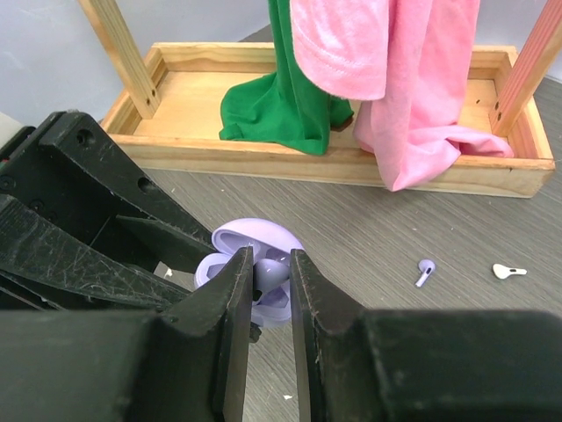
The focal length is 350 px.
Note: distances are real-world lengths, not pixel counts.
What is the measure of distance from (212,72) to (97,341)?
0.629m

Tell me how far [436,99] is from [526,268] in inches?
8.72

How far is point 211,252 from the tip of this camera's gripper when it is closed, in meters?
0.035

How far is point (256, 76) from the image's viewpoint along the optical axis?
22.75 inches

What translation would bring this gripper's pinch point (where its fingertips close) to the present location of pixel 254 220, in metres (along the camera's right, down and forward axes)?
(-0.008, -0.015, 0.010)

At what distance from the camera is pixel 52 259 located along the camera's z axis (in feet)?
0.421

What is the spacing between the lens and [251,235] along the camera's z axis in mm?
152

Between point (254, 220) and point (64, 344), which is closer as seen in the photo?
point (64, 344)

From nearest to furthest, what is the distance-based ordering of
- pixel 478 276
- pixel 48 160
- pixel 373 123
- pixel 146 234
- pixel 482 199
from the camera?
pixel 48 160 → pixel 146 234 → pixel 373 123 → pixel 478 276 → pixel 482 199

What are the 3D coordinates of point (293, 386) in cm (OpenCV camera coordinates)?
(1.6, 16.1, 32.2)

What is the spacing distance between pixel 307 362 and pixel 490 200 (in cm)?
43.2

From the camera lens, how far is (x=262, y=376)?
330 mm

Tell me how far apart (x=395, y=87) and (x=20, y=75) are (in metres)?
0.541

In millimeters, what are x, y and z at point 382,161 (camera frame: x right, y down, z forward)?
(97, -49, 313)

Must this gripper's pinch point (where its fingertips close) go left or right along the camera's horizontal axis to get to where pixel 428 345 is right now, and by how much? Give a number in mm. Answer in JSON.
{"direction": "right", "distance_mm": 16}

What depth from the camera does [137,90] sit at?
0.510 meters

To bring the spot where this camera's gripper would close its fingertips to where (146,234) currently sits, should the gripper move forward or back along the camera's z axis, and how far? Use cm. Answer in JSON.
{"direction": "forward", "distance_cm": 2.6}

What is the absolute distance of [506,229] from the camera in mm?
389

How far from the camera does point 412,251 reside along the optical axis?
1.267 feet

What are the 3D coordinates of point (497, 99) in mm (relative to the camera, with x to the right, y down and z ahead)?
(295, -153, 455)

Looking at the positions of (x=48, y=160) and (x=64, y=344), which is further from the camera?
(x=48, y=160)

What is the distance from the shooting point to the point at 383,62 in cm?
19.8

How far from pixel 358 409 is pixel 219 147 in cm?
41.6

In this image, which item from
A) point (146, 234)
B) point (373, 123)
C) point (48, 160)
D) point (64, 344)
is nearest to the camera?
point (64, 344)

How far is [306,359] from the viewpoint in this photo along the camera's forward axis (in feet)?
0.217

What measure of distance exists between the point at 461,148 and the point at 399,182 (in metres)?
0.107

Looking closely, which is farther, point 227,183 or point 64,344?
point 227,183
